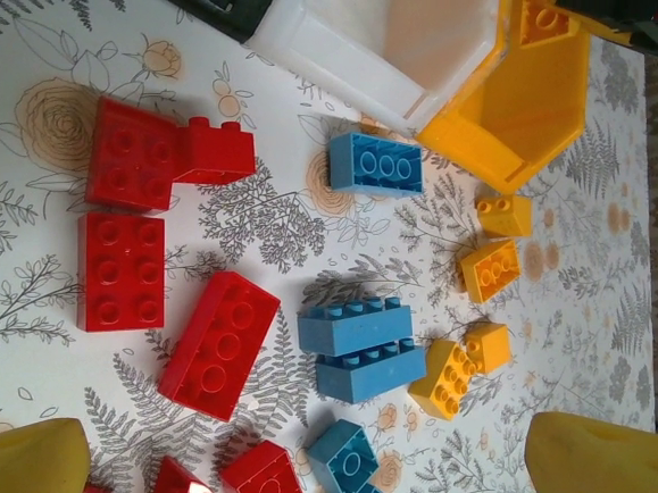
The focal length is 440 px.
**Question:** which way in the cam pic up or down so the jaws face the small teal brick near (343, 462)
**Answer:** Judging by the wrist camera, the tool tip reaches alignment with the small teal brick near (343, 462) by moving down.

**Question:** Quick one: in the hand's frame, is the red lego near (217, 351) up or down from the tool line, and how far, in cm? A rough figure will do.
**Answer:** The up/down move of the end effector in its own frame that lines it up with the red lego near (217, 351) is 5 centimeters down.

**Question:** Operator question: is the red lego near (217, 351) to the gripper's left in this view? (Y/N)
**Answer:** Y

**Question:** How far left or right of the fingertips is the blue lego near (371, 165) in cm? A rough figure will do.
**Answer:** For the fingers to line up with the blue lego near (371, 165), the hand should shift 4 centimeters to the right.

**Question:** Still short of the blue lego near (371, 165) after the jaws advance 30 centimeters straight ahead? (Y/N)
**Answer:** N

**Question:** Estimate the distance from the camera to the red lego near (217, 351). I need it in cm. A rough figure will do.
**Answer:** The distance between the lens and the red lego near (217, 351) is 20 centimeters.

